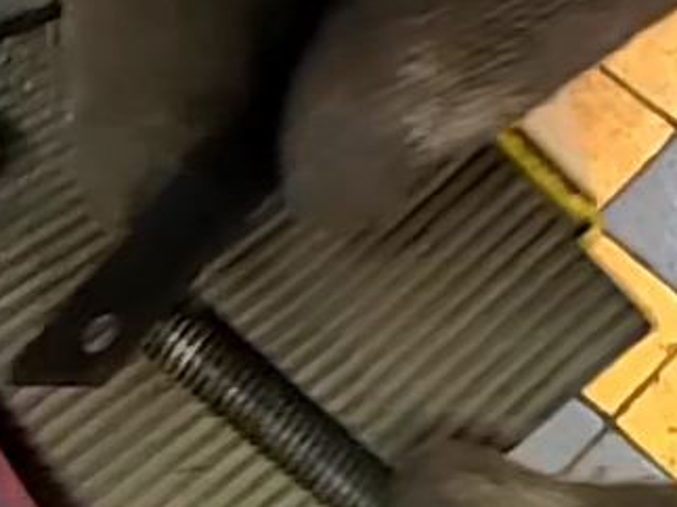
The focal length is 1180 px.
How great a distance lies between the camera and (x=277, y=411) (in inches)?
6.23

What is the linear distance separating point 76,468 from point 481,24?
0.264 feet

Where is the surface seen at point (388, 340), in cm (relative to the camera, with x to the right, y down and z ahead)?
(0.7, 1.2, 17.0)

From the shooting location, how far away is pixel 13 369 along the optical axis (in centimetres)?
16.5

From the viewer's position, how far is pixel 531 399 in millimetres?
163

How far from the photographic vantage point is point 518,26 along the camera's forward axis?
14.1 cm

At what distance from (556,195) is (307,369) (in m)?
0.043

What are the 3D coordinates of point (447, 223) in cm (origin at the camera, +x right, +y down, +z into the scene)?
(1.6, -0.4, 17.1)

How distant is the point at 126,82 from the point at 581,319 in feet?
0.235

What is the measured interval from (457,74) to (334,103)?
0.051 ft

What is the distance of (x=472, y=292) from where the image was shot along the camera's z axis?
16.9 centimetres

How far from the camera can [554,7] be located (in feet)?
0.463

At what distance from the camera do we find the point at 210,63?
0.426ft

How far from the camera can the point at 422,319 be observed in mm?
170

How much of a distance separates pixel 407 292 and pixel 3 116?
0.070 m

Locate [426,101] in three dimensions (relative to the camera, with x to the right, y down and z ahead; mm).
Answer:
(11, -19, 144)

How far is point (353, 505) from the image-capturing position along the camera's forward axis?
155 mm

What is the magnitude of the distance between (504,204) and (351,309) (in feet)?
0.088
